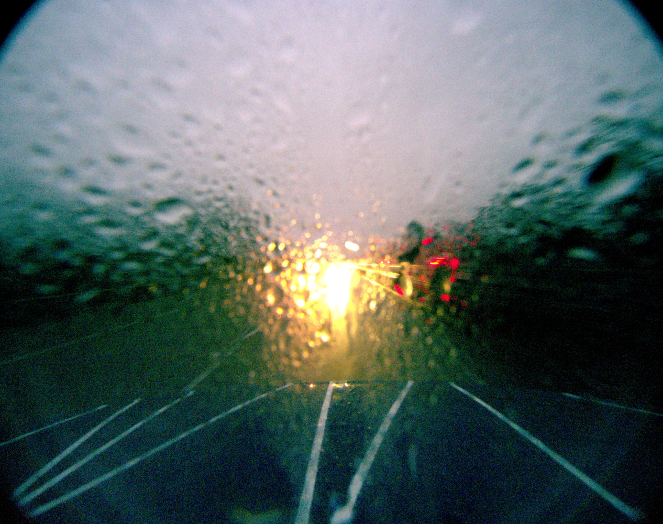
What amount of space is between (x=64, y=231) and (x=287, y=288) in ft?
53.9

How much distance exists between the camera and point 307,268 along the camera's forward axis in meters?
32.9

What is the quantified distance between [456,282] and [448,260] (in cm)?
1539

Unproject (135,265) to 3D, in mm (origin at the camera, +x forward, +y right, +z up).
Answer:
(17051, -14483, -45)

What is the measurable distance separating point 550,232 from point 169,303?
30.9 meters

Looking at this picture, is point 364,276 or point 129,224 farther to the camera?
point 364,276

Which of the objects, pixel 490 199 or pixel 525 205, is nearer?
pixel 525 205

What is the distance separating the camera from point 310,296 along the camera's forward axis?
11604mm

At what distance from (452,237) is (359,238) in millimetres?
23166

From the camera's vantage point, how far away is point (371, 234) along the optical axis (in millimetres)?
23926

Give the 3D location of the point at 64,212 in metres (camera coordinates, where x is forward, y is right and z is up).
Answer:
(13.93, -16.05, 3.13)

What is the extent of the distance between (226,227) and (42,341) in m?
21.7

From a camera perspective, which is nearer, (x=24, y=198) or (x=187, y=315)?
(x=187, y=315)

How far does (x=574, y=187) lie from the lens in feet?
62.3

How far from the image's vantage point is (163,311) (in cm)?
915

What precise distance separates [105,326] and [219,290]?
9183 mm

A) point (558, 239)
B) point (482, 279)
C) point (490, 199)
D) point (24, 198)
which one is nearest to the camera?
point (482, 279)

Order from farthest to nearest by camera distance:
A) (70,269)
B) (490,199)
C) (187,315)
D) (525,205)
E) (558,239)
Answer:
(490,199) → (525,205) → (558,239) → (70,269) → (187,315)

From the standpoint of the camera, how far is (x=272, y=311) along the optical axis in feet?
27.1

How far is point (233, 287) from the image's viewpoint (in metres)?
17.5

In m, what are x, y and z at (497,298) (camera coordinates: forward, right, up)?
(5.09, 3.61, -0.75)

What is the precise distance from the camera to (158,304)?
35.8ft

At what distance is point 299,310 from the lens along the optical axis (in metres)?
8.40
